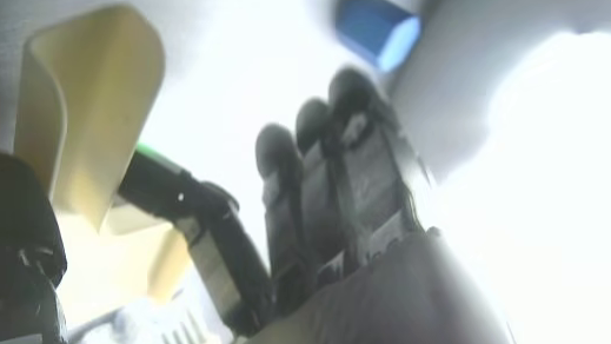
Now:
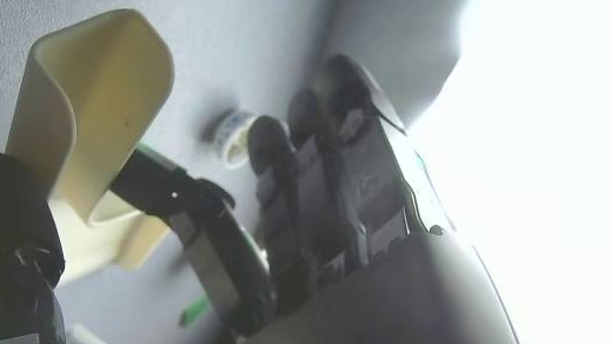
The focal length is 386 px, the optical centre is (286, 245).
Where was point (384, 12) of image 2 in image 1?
[427, 92]
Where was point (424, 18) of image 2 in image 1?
[461, 98]
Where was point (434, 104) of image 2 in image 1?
[469, 166]
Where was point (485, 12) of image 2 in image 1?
[512, 95]
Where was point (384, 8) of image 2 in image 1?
[427, 89]
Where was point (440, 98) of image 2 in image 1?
[474, 161]
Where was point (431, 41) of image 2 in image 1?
[467, 116]
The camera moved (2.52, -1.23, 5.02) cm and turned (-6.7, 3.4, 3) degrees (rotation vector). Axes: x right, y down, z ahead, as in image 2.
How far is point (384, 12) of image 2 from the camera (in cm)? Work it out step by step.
Same point in image 1: (427, 92)
Lens distortion: small
Corrected for the turn = (427, 92) rotated by (6.7, -3.4, -3) degrees = (399, 34)
Disparity in y = 34 - 12 = 22 px
Pixels from centre = 34 - 245 = -211 px
Depth = (focal length * move down - pixels from centre * move ahead) / disparity = (386 * (-1.23) - (-211) * 5.02) / 22 = (-474.78 - (-1059.22)) / 22 = 584.44 / 22 = 26.6 cm
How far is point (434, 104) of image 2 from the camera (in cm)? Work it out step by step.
Same point in image 1: (469, 166)
Lens distortion: small
Corrected for the turn = (469, 166) rotated by (6.7, -3.4, -3) degrees = (442, 111)
Disparity in x = 442 - 434 = 8 px, too small to triangulate
Depth by eye: about 28.8 cm
